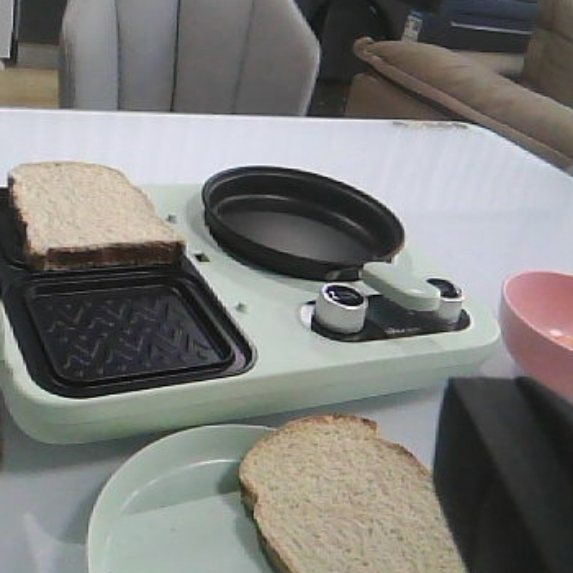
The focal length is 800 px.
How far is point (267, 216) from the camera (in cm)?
67.3
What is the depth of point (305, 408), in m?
0.508
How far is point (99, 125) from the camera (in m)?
0.934
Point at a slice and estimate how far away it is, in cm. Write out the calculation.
Location: (85, 218)
Edge pixels: (16, 217), (154, 211)
Size in pixels = √((154 − 16)² + (217 − 211)²) = 138 px
Actual size ≈ 9.9 cm
Distance = focal length × actual size / size in pixels = 800 × 9.9 / 138 = 57.4 cm
